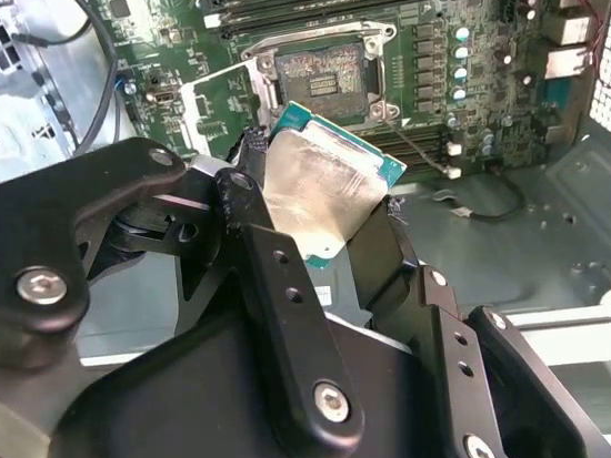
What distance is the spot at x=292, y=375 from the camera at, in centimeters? 6.3
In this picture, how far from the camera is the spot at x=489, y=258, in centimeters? 28.0
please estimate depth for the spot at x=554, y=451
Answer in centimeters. 8.8
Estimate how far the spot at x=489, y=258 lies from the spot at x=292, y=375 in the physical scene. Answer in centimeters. 24.6
